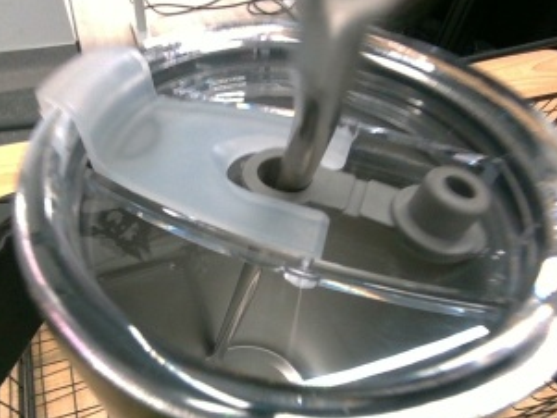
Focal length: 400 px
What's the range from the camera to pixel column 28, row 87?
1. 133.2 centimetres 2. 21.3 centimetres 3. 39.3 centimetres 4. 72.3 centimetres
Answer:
1
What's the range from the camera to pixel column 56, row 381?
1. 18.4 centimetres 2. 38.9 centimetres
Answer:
1
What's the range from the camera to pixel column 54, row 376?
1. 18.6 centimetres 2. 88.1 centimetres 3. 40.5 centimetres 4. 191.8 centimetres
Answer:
1
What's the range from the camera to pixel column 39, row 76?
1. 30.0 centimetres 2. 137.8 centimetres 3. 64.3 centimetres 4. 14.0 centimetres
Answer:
2
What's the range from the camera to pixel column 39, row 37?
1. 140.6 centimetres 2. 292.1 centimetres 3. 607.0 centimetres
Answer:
1
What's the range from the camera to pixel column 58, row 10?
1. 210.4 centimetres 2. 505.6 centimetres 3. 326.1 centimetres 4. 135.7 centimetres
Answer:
4
